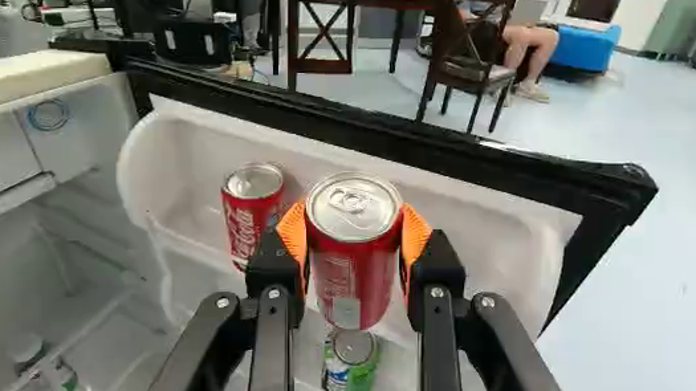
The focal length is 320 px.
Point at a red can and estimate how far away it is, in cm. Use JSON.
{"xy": [353, 208], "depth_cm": 18.0}
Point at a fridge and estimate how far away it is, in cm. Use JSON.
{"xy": [76, 168], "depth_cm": 39.7}
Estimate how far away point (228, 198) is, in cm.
27.2
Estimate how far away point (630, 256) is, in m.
1.301
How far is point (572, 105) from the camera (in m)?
2.893
